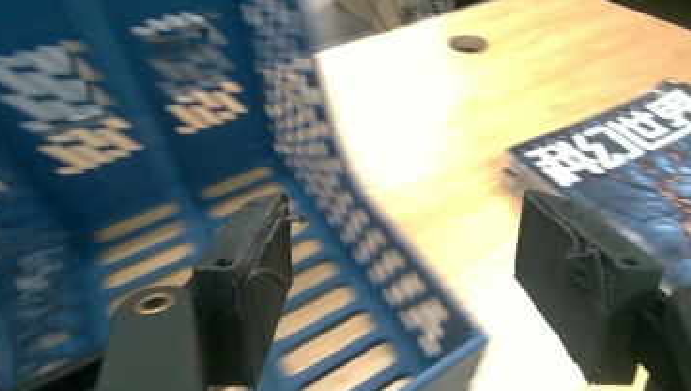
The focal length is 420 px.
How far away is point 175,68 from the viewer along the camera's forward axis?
29.0 cm

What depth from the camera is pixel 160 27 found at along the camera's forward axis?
27.0cm

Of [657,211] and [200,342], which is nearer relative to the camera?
[200,342]

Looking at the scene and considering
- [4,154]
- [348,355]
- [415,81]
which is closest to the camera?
[348,355]

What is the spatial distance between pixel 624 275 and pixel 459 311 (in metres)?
0.11

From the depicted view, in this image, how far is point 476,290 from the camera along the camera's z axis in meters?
0.27

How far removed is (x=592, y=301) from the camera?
0.236 feet

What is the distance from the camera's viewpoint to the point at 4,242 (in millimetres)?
241

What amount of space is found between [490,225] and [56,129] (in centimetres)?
30.4

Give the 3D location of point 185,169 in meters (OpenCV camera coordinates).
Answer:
(-0.128, -0.021, 0.339)

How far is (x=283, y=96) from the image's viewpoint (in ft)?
0.90

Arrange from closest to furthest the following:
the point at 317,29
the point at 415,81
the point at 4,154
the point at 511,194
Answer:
the point at 4,154
the point at 511,194
the point at 415,81
the point at 317,29

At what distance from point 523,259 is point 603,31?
21.62 inches

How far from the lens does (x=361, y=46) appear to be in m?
0.52

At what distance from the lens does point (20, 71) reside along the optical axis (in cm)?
24.9

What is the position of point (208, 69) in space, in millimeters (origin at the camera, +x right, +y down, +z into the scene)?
(-97, -90, 301)

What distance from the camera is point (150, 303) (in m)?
0.07

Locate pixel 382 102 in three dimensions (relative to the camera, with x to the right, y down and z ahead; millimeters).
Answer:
(40, -97, 433)

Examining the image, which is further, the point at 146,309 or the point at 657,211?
the point at 657,211

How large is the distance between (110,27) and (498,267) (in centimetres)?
29.1

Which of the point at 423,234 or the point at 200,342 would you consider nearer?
the point at 200,342

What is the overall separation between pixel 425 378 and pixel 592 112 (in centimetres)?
35.9

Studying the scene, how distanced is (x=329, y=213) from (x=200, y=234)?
4.01 inches
